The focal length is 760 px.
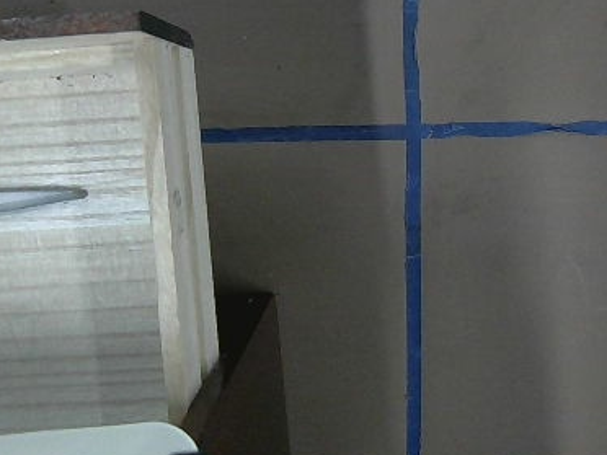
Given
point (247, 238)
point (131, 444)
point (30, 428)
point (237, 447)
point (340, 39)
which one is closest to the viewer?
point (131, 444)

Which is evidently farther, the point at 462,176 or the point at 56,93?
the point at 462,176

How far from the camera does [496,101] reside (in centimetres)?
47.8

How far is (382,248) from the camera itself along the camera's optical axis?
20.01 inches

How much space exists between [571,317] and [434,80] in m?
0.186

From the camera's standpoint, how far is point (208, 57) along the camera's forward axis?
0.493 m

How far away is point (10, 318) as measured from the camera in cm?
41.4

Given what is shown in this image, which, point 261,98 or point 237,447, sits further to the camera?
point 261,98

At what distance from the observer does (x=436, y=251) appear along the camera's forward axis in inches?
19.86

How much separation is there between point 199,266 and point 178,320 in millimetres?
45

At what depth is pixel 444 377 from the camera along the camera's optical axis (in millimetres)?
524

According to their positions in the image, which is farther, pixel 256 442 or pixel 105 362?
pixel 256 442

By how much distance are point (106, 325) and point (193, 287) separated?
0.066 m

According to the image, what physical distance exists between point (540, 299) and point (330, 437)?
0.177m

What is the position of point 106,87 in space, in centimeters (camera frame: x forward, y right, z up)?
(38.9, -9.8, 7.1)

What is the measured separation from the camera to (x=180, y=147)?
360 mm

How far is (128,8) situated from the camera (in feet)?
1.616

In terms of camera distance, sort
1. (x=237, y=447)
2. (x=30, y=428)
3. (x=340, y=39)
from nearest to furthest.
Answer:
(x=237, y=447)
(x=30, y=428)
(x=340, y=39)

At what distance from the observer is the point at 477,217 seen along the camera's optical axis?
1.628ft

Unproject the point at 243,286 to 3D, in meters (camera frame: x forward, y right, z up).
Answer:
(0.525, -0.040, -0.040)

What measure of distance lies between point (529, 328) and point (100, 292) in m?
0.280

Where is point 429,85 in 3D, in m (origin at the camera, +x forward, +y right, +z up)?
(0.481, 0.081, 0.092)

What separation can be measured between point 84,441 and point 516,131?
0.316m
